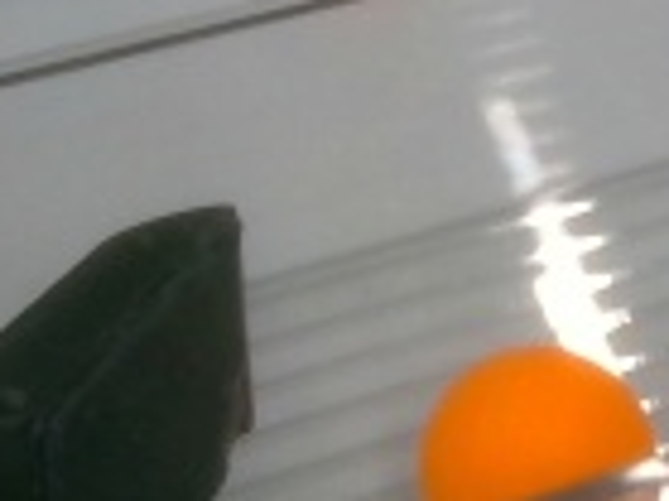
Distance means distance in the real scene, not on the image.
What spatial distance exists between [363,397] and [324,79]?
8.4cm

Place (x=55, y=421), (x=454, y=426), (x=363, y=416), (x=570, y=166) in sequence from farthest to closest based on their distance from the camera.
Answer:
(x=570, y=166) > (x=363, y=416) > (x=454, y=426) > (x=55, y=421)

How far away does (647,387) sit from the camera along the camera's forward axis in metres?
0.204

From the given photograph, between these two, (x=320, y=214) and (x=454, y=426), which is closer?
(x=454, y=426)

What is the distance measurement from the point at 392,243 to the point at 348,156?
2.6cm

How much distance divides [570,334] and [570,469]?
0.052 metres

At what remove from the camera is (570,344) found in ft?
0.696

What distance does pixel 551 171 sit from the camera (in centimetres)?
23.6

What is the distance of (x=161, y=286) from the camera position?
70mm

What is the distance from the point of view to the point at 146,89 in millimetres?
190

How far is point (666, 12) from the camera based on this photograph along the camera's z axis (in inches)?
10.04

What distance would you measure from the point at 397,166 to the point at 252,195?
0.108 ft

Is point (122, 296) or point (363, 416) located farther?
point (363, 416)

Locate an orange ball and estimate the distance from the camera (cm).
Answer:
(536, 450), 16.7 cm

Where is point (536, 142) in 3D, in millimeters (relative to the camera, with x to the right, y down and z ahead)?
(48, -25, 241)

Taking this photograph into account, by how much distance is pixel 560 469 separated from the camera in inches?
6.55

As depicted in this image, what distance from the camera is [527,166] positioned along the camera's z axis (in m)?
0.237

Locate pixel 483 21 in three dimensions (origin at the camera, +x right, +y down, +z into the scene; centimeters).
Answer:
(3.8, -5.8, 26.2)
